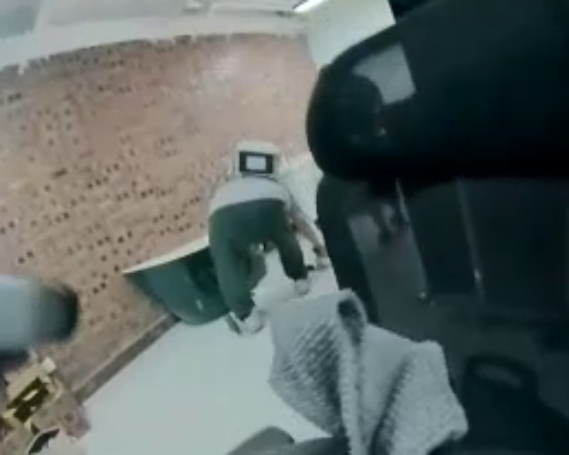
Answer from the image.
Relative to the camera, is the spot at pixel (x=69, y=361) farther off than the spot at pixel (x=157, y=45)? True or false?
False.

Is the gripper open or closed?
It looks open

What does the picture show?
A tilted, blurry view of a person in dark trousers bending over near a brick wall, with a grey textured cloth and large dark shiny objects close to the camera.

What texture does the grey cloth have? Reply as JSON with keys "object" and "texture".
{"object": "grey cloth", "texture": "waffle-like"}

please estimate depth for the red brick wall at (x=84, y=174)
2.7 meters.

